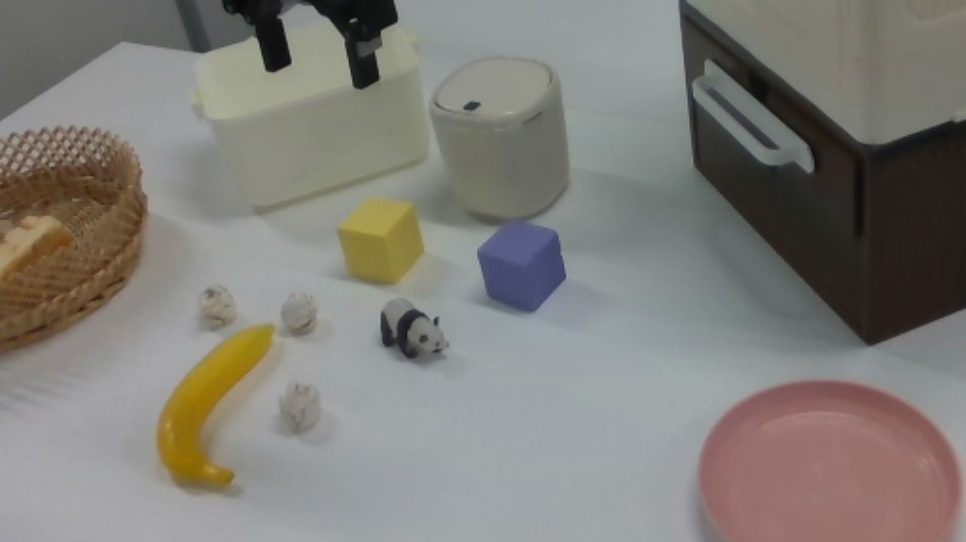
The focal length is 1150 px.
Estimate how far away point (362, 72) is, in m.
0.82
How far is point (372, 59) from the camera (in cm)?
81.7
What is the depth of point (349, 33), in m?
0.80
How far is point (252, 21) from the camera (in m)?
0.85
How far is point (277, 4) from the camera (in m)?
0.86
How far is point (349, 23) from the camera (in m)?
0.80
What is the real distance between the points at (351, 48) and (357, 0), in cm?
4.1
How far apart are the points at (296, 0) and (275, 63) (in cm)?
7.3
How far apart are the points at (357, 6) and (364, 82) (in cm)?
6.2
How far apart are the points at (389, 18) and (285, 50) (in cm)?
12.3
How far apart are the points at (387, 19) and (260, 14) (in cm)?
11.3
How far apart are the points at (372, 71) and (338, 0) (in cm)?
5.5
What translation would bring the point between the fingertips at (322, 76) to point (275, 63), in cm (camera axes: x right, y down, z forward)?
-4.0, -1.1, 1.7
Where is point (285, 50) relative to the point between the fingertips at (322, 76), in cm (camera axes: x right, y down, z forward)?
-3.4, -2.2, 2.2
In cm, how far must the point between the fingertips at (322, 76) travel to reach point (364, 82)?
5.1
